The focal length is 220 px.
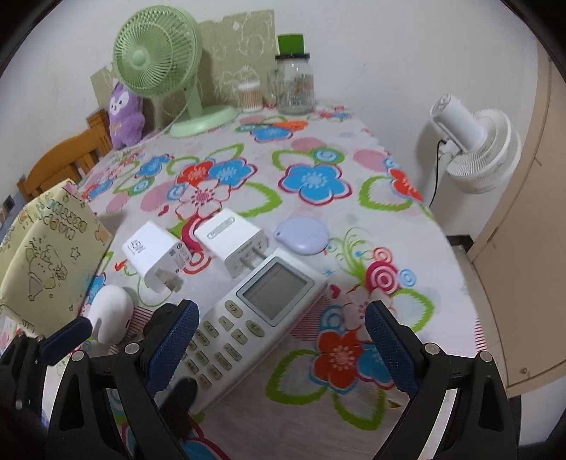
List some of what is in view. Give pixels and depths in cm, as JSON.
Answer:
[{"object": "white remote control", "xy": [248, 326], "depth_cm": 11.9}, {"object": "flowered desk", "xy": [354, 230], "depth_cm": 18.6}]

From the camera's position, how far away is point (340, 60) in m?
0.401

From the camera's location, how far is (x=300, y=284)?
13.7 cm

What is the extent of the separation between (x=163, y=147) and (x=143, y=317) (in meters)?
0.380

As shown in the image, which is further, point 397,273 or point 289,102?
point 289,102

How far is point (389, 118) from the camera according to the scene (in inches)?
20.28

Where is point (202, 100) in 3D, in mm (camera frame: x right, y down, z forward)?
(-218, -397, 487)

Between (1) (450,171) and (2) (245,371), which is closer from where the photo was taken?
(2) (245,371)

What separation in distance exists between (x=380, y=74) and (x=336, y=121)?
27.7 cm

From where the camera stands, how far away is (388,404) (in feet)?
0.310

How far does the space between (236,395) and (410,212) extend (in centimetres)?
22.2

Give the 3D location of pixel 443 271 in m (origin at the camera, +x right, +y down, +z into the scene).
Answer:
(0.140, 0.025, 0.148)

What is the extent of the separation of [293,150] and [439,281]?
0.811 ft

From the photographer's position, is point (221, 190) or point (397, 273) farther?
point (221, 190)

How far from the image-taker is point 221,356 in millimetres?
108

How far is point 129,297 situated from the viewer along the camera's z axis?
5.76 inches

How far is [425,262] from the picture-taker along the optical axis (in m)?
0.157

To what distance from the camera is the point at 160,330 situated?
8.0cm
